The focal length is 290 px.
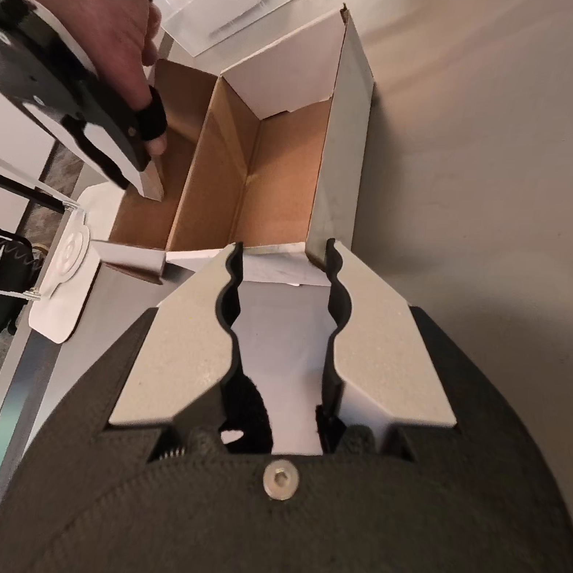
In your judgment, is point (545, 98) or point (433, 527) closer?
point (433, 527)

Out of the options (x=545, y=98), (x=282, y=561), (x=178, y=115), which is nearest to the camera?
(x=282, y=561)

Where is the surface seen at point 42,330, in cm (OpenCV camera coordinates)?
(-32.9, 5.7, 39.4)

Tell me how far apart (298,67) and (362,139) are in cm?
7.2

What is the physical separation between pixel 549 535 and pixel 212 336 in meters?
0.075

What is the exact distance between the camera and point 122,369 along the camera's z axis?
7.3cm

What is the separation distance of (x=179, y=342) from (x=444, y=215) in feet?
0.473

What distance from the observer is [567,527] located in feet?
0.161

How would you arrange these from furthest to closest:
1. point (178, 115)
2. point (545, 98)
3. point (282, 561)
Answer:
point (178, 115) → point (545, 98) → point (282, 561)

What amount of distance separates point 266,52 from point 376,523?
0.809 feet

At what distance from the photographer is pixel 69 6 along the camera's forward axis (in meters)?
0.136

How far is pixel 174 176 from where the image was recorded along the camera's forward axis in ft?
0.816

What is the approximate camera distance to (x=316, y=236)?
14.3 centimetres

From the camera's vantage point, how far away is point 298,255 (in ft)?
0.458

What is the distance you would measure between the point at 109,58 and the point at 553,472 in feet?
0.905

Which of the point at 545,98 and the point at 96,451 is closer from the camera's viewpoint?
the point at 96,451

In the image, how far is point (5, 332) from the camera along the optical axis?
109.79 inches

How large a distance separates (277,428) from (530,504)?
138mm

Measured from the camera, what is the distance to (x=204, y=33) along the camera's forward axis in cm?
34.8

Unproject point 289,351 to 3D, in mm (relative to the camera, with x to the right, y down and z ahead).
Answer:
(1, 39, 183)

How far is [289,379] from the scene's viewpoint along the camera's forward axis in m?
0.178

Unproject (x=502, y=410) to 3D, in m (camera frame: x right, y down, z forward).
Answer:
(0.047, 0.026, 0.065)

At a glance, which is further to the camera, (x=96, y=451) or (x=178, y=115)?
(x=178, y=115)
